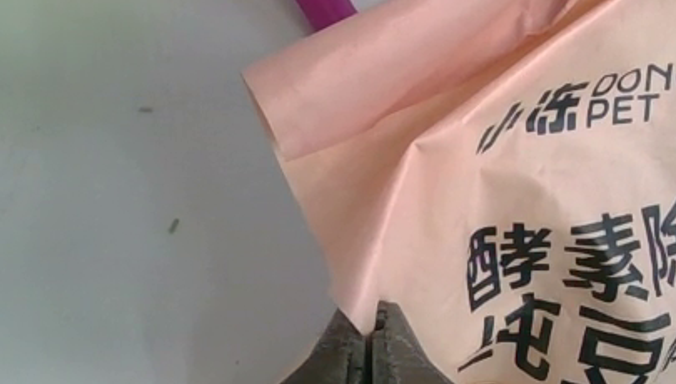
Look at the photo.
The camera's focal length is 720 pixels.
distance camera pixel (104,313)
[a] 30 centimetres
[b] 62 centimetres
a
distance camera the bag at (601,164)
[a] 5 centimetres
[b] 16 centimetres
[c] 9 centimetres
b
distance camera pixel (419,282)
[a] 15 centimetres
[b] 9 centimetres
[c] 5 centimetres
a
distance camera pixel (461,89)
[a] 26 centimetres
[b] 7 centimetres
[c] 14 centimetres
c
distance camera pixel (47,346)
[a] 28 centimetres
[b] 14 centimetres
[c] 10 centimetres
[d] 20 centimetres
a
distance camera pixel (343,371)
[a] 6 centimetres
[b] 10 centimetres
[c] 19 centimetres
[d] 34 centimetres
b
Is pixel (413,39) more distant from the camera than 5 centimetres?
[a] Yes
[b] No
a
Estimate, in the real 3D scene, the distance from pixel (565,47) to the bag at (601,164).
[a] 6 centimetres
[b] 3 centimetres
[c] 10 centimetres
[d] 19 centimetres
b
